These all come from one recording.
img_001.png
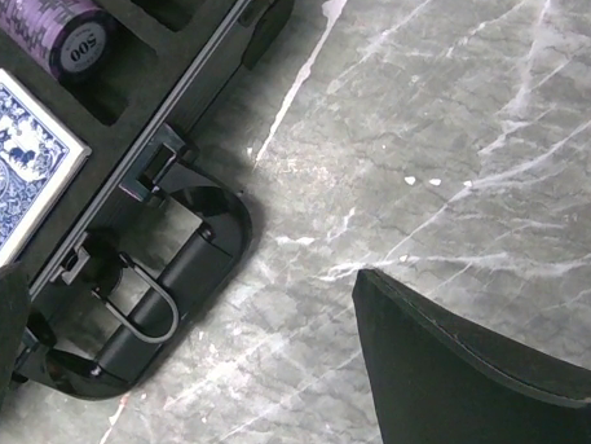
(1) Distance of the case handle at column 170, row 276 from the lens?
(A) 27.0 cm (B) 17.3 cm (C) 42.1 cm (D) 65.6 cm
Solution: A
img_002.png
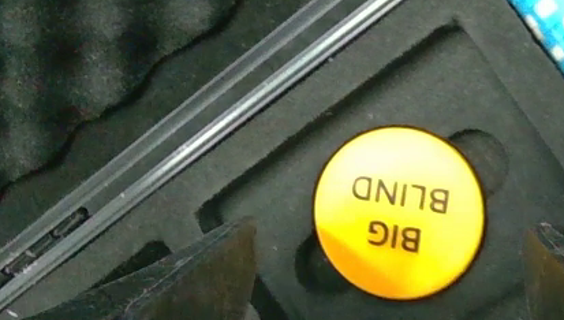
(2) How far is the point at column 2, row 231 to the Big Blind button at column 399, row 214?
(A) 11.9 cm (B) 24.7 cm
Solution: A
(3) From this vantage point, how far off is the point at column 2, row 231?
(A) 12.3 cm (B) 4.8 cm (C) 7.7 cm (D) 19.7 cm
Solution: D
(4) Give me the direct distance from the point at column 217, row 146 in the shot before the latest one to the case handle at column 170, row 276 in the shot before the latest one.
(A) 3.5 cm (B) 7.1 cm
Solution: B
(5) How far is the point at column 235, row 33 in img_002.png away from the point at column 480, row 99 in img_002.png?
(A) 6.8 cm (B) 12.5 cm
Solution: A
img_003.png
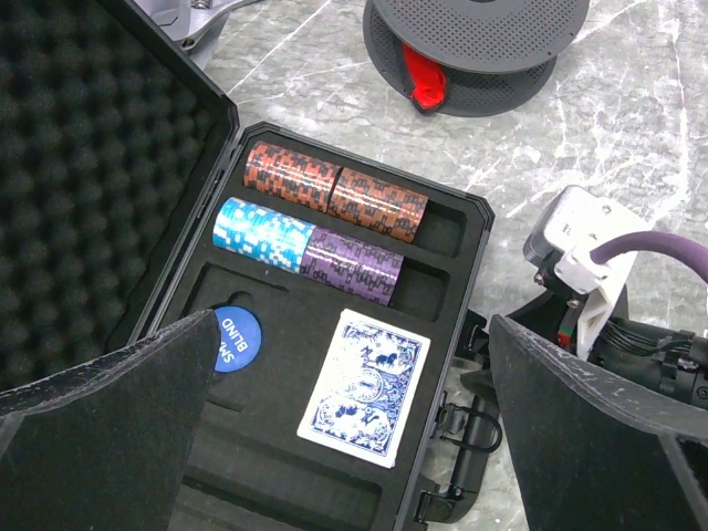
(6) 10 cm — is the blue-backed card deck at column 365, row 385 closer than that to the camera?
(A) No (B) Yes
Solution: A
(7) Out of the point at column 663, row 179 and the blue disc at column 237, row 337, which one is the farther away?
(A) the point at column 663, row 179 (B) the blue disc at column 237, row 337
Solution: A
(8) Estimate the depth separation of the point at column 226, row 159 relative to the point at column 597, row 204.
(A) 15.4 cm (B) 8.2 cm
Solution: A
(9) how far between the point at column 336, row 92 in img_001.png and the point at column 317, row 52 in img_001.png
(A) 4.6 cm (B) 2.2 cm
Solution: B
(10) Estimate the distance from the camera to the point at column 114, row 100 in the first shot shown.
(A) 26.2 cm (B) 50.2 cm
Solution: A
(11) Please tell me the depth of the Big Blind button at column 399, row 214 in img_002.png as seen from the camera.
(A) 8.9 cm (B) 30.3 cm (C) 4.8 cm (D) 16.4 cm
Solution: D
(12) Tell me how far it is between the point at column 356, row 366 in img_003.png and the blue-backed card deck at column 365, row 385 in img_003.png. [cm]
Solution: 1.4 cm
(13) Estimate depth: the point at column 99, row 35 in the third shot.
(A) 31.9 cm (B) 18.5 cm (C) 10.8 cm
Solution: A
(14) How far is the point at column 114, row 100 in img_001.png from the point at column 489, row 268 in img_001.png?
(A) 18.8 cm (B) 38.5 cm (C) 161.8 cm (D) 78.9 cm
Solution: A
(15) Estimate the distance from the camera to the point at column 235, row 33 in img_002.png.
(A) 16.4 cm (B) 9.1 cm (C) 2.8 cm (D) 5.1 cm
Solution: A
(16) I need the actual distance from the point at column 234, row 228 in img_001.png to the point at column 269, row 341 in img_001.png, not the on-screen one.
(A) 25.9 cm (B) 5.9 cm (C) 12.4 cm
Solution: B
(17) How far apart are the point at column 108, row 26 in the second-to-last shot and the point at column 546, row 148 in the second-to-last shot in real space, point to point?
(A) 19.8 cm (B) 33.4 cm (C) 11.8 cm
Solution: C
